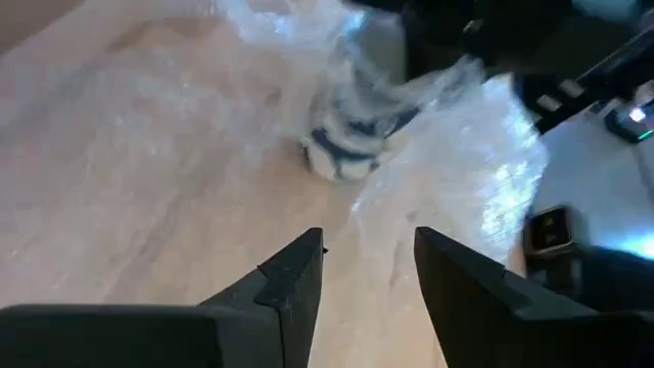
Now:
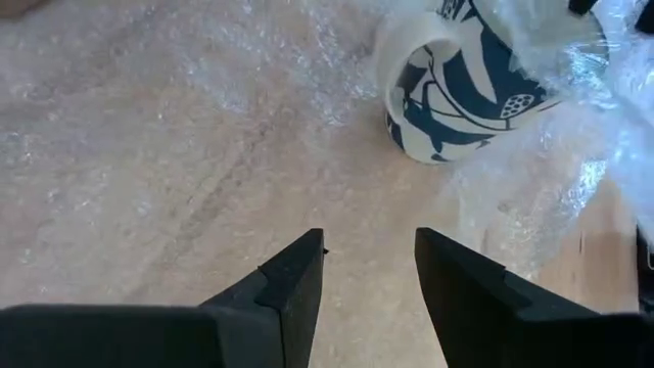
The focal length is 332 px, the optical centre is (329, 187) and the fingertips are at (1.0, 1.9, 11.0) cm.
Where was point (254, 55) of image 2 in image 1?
[180, 104]
